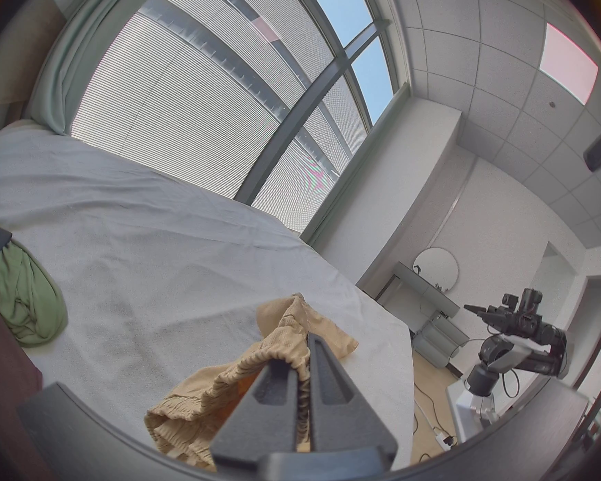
How far is the surface at (188,334) to the surface at (177,363)?
5.3 cm or so.

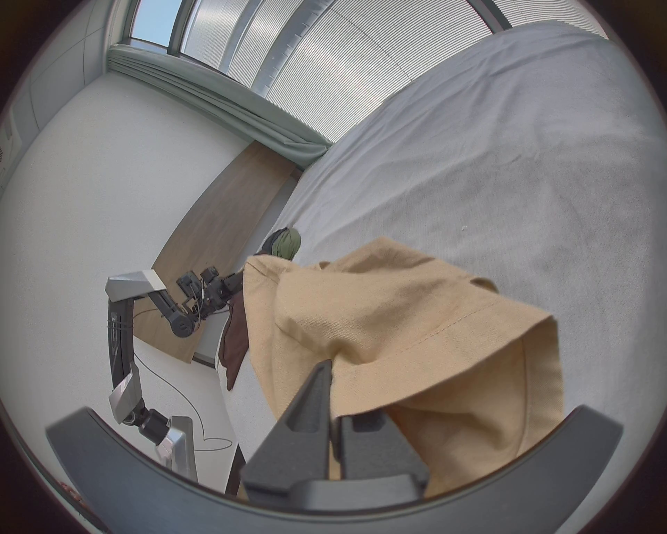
How far is the surface at (196,317) to the surface at (430,146)?
60.6 cm or so.

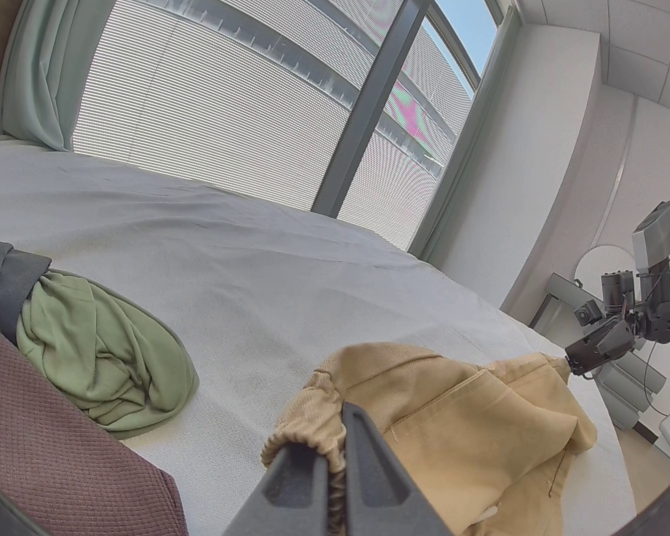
How far is the surface at (336,142) to the surface at (255,288)?
133.1 cm or so.

